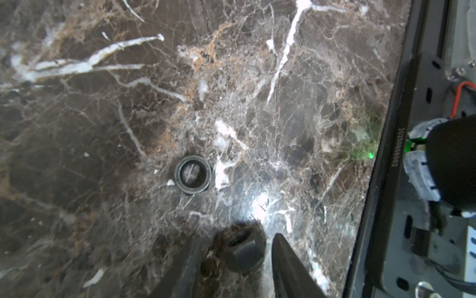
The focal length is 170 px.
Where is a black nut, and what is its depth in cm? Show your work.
Position in the image: (245, 246)
Endpoints: (237, 232), (252, 269)
Size in pixels = sqrt((252 - 237)^2 + (269 - 232)^2) = 40 px
Actual size: about 2.1 cm
Depth = focal length * actual size / size in pixels = 170 * 2.1 / 40 = 8.9 cm
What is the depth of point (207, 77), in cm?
11.9
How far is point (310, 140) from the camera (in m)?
0.128
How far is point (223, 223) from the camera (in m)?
0.104
